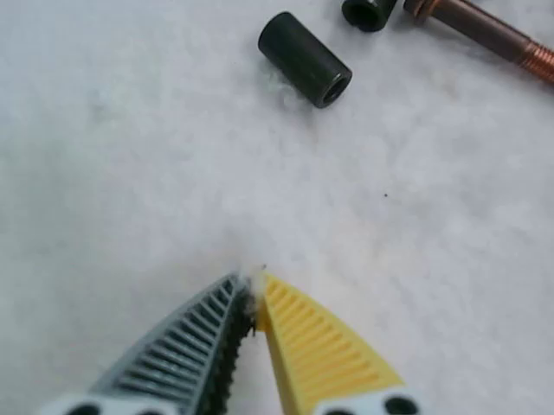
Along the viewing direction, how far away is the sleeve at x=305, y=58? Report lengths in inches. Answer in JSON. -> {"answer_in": 5.6}
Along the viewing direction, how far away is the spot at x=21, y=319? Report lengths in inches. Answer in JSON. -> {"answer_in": 5.8}
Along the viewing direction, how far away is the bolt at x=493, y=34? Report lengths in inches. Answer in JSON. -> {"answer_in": 5.6}
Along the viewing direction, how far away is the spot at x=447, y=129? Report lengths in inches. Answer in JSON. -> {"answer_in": 5.7}
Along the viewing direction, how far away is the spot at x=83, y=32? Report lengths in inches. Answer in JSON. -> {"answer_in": 6.6}
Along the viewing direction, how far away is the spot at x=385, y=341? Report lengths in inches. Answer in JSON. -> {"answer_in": 5.2}
